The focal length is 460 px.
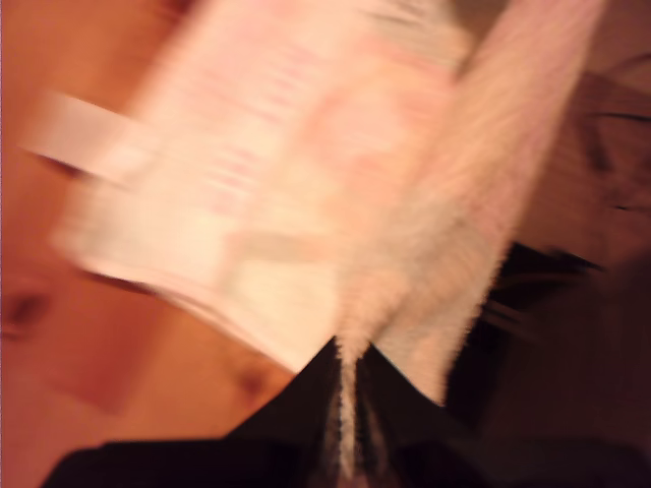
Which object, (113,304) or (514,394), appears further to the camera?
(514,394)

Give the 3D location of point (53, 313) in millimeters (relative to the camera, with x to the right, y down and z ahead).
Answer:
(-116, 25, 190)

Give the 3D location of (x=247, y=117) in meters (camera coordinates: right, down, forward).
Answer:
(-0.041, -0.062, 0.212)

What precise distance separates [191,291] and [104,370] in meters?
0.05

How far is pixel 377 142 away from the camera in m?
0.21

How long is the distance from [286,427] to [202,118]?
16.6cm

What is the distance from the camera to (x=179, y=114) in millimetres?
210

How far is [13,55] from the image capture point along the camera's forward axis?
0.21m

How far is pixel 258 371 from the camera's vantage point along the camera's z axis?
0.19m

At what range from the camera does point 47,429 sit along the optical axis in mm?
181

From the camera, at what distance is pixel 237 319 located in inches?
7.60

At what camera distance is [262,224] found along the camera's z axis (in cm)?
20.2

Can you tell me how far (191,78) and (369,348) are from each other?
16.0cm

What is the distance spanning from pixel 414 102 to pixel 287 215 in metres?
0.08

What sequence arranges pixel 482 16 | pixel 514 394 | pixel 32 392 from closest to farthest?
1. pixel 32 392
2. pixel 482 16
3. pixel 514 394

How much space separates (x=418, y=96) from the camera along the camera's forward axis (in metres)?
0.22

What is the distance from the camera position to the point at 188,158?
0.676 ft

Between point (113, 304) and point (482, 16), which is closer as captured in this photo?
point (113, 304)

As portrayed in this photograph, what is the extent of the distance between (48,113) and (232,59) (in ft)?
0.28

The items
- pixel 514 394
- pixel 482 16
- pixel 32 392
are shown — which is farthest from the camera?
pixel 514 394

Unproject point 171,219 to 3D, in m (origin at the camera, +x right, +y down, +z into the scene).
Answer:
(-0.072, -0.015, 0.200)

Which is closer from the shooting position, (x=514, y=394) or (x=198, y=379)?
(x=198, y=379)

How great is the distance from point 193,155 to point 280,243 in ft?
0.18
